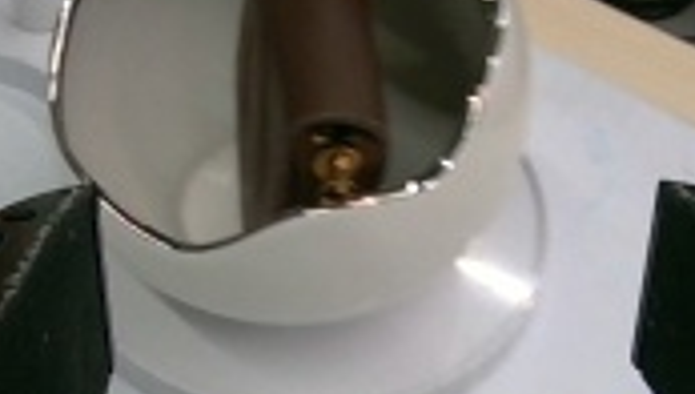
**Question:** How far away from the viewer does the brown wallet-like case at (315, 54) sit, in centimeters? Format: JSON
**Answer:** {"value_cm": 22.2}

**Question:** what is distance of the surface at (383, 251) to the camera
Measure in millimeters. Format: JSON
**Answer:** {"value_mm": 212}

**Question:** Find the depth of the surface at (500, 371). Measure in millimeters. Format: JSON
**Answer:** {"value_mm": 277}

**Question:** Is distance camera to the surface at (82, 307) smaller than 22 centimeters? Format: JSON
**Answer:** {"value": true}

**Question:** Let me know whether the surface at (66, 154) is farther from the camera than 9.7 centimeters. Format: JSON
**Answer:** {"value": true}

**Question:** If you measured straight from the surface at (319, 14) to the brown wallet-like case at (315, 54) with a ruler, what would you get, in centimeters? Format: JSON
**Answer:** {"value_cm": 1.3}

